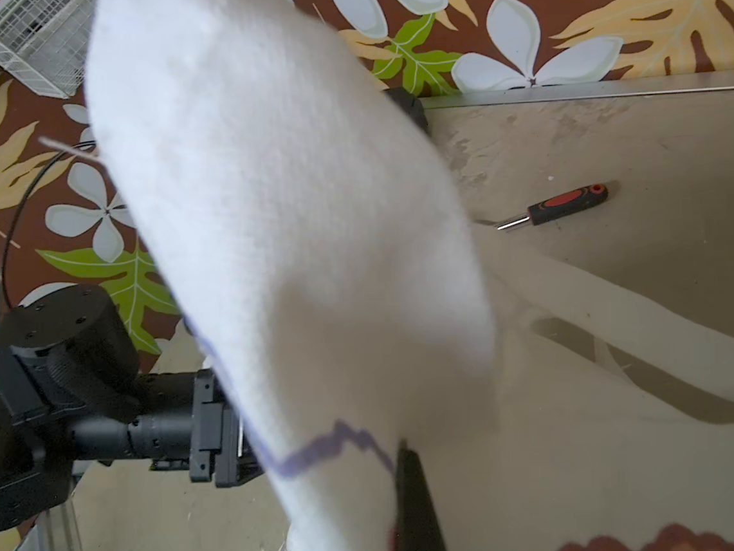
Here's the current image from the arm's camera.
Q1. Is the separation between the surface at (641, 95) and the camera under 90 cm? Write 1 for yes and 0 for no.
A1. 1

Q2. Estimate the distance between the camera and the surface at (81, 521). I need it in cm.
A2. 64.9

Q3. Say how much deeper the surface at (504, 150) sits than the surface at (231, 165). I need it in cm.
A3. 40.9

